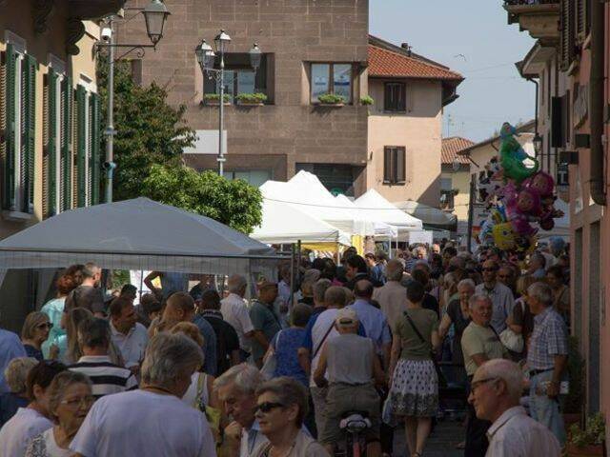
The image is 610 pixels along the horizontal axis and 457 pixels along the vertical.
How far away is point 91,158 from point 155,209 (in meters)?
11.1

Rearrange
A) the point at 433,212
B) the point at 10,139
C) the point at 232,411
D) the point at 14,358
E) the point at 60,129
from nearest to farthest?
1. the point at 232,411
2. the point at 14,358
3. the point at 10,139
4. the point at 60,129
5. the point at 433,212

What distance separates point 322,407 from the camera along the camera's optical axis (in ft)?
45.9

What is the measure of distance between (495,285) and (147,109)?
1073 inches

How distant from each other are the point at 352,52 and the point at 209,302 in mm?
42501

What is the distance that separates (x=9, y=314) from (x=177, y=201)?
53.3ft

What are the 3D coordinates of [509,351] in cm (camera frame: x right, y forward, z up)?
(192, 1552, -116)

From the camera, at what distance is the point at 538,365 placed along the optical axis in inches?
558

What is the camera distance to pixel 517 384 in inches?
285

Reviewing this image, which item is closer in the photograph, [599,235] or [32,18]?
[599,235]

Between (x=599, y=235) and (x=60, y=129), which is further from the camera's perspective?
(x=60, y=129)

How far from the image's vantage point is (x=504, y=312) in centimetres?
1758

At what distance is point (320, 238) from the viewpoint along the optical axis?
99.8ft

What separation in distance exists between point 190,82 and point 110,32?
88.6 feet

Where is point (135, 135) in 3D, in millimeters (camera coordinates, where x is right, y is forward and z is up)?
(-4446, 43312, 2442)

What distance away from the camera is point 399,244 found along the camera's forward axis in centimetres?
6456

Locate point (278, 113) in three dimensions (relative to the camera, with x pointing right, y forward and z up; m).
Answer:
(-0.90, 56.78, 3.96)

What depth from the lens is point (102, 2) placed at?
24344mm

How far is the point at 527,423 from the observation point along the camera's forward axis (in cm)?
715

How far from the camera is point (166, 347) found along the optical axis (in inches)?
291

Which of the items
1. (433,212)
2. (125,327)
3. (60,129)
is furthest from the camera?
(433,212)

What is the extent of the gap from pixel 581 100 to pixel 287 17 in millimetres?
40212

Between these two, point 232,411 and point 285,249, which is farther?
point 285,249
